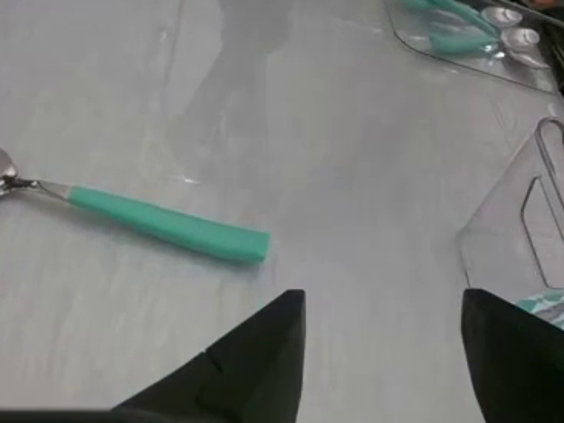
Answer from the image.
The actual distance between the spot at <368, 48> and the spot at <346, 156> is close to 6.4 in.
The real-world distance between the spot at <464, 389> and the spot at <29, 322> is approximately 9.4 in.
The camera sees the spot at <518, 25> at a depth of 24.5 in.
As far as I can tell, the spot at <349, 383> is 10.6 in from the camera.
